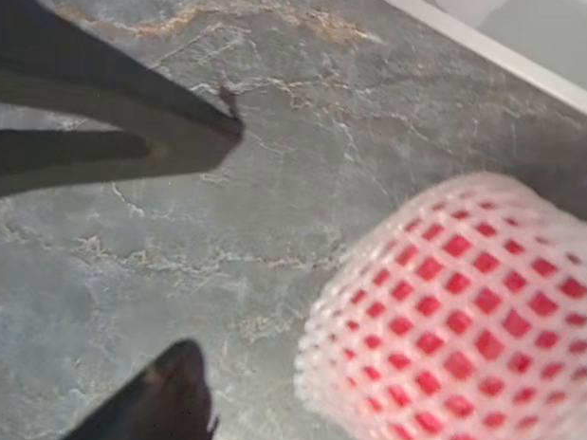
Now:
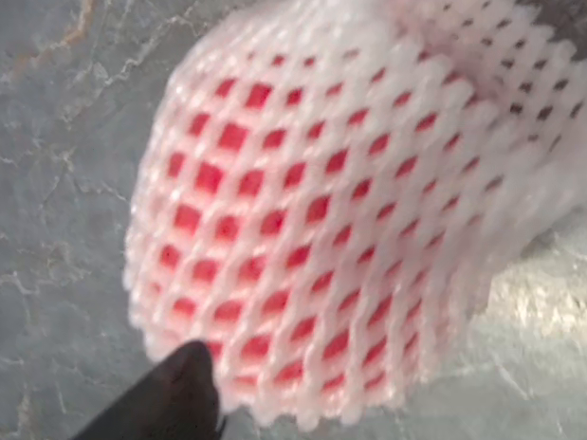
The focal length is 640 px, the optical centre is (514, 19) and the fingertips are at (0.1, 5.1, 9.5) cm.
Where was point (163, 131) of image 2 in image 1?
[419, 241]
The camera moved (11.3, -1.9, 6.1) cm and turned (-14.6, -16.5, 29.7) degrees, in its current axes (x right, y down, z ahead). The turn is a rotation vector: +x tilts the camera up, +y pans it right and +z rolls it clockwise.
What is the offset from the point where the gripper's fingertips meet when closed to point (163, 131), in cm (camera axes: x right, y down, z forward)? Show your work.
In image 1: (419, 241)
Lens distortion: small
With the camera's turn undone = (419, 241) rotated by (14.6, 16.5, -29.7) degrees = (676, 49)
Shift in x = 676 - 163 = 513 px
Pixels from centre = 676 - 514 = 162 px
Depth = (focal length · move right - pixels from centre · move ahead) / shift = (640 · 11.3 - 162 · 6.1) / 513 = (7232 - 988.2) / 513 = 6243.8 / 513 = 12.2 cm
Right of the camera = (x - centre x) · depth / focal length = (163 - 514) · 12.2 / 640 = -6.7 cm
Down from the camera = (y - centre y) · depth / focal length = (131 - 19) · 12.2 / 640 = 2.1 cm
From the fingertips = (right, down, depth) - fingertips = (-6.7, 2.1, 12.2) - (0.1, 5.1, 9.5) = (-6.8, -3.0, 2.7) cm
Between the fingers? no
